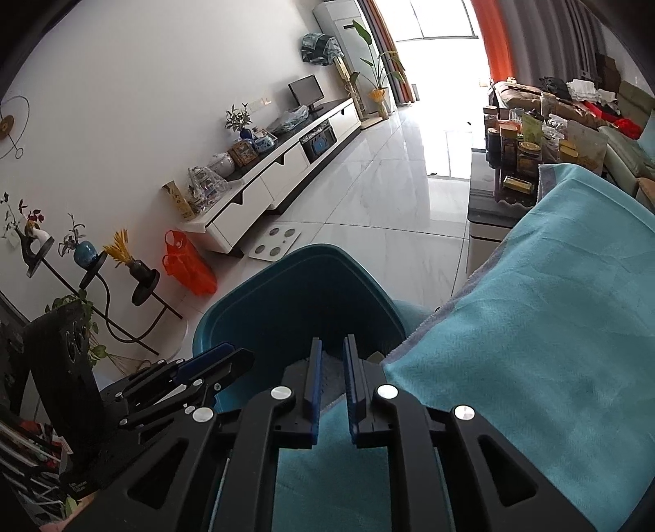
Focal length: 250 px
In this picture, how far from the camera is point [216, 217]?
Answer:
approximately 130.1 centimeters
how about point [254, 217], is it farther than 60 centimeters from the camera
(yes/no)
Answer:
yes
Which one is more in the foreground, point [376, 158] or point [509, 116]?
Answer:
point [509, 116]
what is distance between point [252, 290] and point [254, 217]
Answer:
approximately 135.6 centimeters
